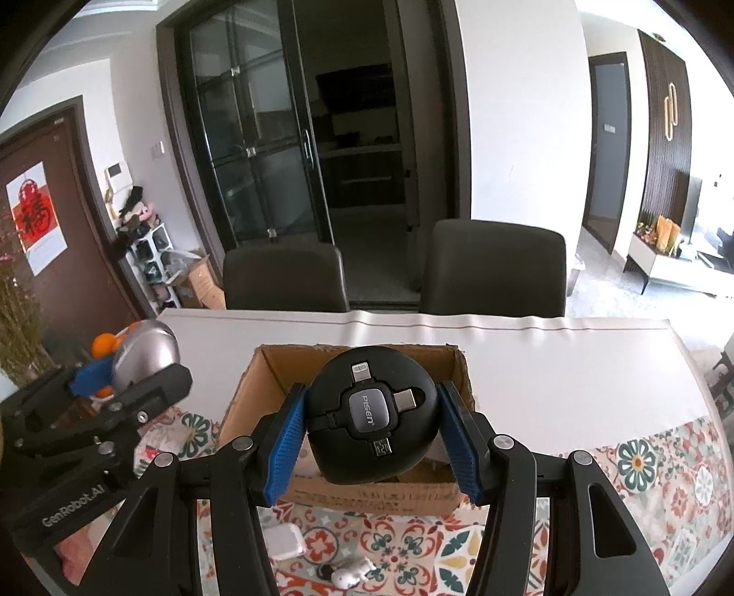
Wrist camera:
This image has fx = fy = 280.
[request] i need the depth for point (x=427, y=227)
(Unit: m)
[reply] About 1.514 m.
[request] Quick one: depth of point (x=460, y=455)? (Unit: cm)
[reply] About 8.2 cm.
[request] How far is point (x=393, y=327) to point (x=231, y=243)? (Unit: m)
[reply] About 1.527 m.
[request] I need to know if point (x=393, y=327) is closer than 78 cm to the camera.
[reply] Yep.
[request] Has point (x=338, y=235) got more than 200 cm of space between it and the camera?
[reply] Yep.
